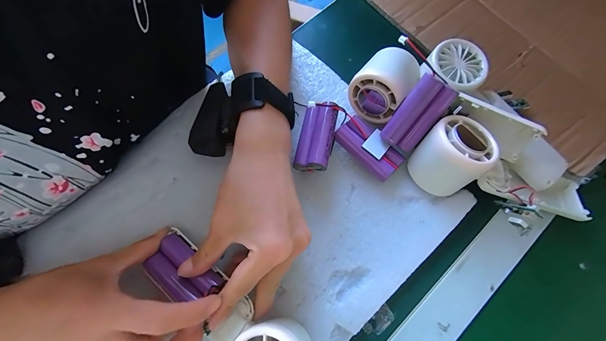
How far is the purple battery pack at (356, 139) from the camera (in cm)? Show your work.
Edges: (343, 123), (394, 170)
Physical size ≈ 6.8 cm
Size in the image = sqrt((394 - 343)^2 + (170 - 123)^2) = 69 px
Focal length ≈ 280 px
Distance from the camera = focal length * physical size / size in the image = 280 * 6.8 / 69 = 27.6 cm
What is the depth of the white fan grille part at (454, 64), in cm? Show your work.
Edges: (440, 42), (482, 84)
Physical size ≈ 5.6 cm
Size in the image = sqrt((482 - 440)^2 + (84 - 42)^2) = 59 px
Distance from the camera = focal length * physical size / size in the image = 280 * 5.6 / 59 = 26.6 cm
